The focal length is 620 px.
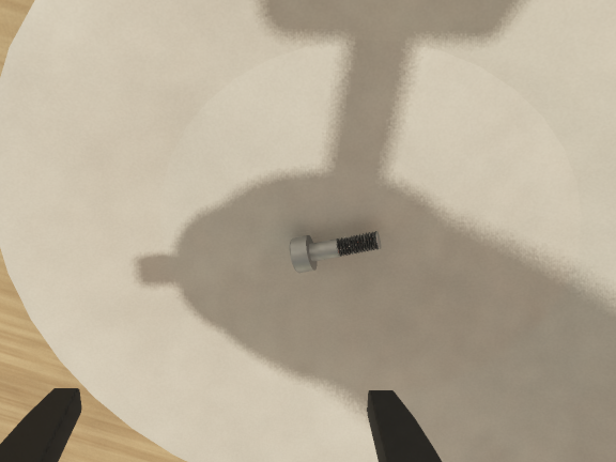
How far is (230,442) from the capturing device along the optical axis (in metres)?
0.241

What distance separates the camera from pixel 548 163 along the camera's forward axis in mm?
178

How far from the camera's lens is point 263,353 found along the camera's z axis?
0.755ft

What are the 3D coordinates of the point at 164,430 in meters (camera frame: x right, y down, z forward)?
(-0.056, 0.078, 0.236)

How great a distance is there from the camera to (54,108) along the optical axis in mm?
170

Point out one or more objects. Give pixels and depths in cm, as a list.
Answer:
- bolt (328, 249): 19.2 cm
- plate (410, 134): 17.7 cm

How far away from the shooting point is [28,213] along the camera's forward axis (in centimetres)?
18.9

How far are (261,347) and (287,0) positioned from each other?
0.411 feet

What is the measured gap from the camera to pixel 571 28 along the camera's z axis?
0.151 m

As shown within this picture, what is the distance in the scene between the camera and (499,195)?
185 mm

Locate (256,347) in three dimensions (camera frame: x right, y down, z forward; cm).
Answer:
(-2.0, 4.3, 22.9)

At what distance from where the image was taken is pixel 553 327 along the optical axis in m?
0.207

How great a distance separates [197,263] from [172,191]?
28mm

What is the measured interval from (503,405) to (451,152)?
0.325ft
